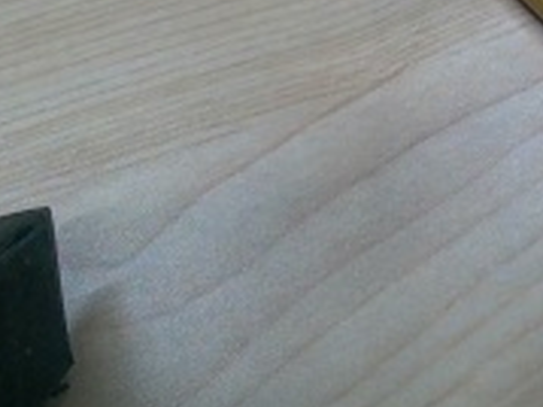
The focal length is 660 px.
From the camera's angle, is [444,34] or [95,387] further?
[444,34]

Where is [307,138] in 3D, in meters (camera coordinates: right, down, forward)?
(0.007, -0.011, 0.116)

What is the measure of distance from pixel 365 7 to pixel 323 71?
17 mm

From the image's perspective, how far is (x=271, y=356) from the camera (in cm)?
10.0

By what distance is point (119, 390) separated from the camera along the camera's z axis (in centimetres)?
10.0

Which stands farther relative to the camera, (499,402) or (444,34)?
(444,34)

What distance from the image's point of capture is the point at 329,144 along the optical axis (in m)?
0.12

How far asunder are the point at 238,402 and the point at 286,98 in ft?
0.18

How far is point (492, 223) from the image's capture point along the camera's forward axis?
107 mm

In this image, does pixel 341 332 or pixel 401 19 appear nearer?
pixel 341 332

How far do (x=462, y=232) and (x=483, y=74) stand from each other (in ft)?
0.10

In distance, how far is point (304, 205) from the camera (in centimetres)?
11.0

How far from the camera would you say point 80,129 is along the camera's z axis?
120 millimetres

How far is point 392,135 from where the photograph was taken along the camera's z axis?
11.5cm

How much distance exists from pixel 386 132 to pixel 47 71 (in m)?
0.06

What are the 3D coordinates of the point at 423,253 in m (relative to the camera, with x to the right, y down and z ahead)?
(0.025, 0.008, 0.106)

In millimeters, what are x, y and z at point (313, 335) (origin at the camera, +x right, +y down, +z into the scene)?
(7, 20, 101)

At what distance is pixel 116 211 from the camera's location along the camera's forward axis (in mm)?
113

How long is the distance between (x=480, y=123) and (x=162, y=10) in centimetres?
6.4

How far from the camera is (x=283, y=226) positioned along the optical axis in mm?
109

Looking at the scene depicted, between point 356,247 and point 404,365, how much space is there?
20 millimetres
